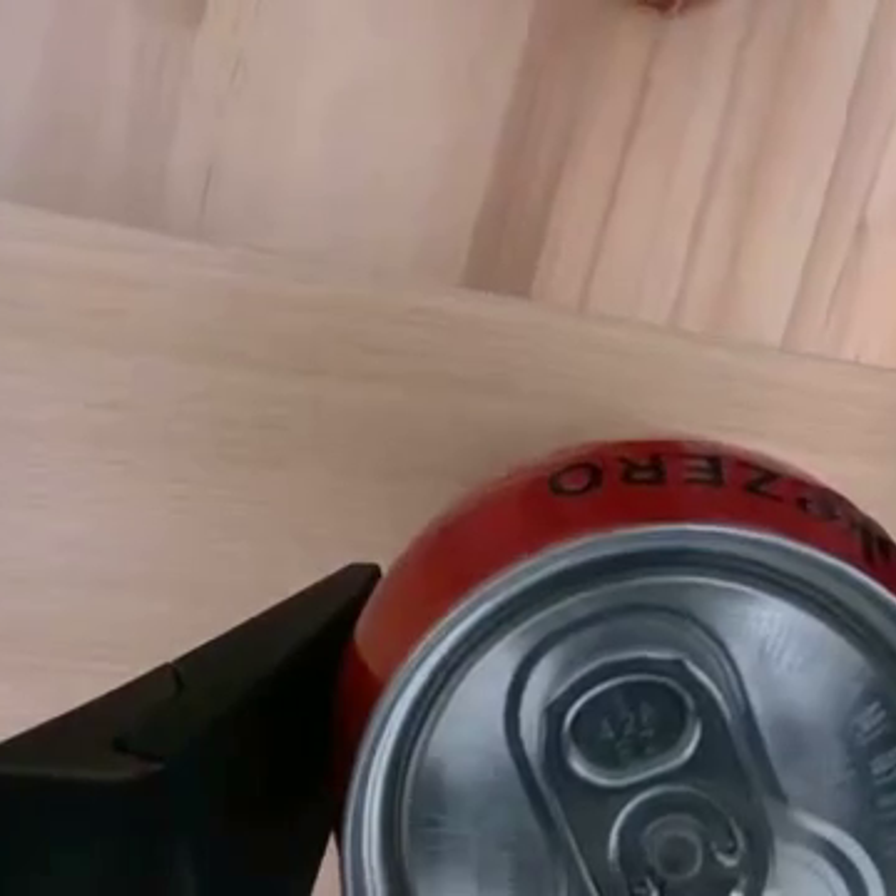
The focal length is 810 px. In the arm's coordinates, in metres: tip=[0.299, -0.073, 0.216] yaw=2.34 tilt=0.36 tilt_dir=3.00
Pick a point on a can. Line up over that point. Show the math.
Can: at (663, 710)
Spot straight below the gripper: (639, 592)
Error right in the picture ≈ -0.012 m, after correcting for the viewing angle (in raw pixels, the point is right of the landing spot)
Error up in the picture ≈ 0.001 m
Picture right, in the arm's axes = (cos(yaw), sin(yaw)) = (cos(2.34), sin(2.34)) = (-0.696, 0.718)
Picture up, in the arm's axes = (-sin(yaw), cos(yaw)) = (-0.718, -0.696)
Move = error right × picture right + error up × picture up = -0.012 × (-0.696, 0.718) + 0.001 × (-0.718, -0.696) = (0.008, -0.009) m
Goal = tip + move = (0.299, -0.073) + (0.008, -0.009) = (0.307, -0.082) m
Length of the move = √(0.008² + (-0.009)²) = 0.012 m
Lined up already (within 0.02 m)? 0.012 < 0.02, so yes
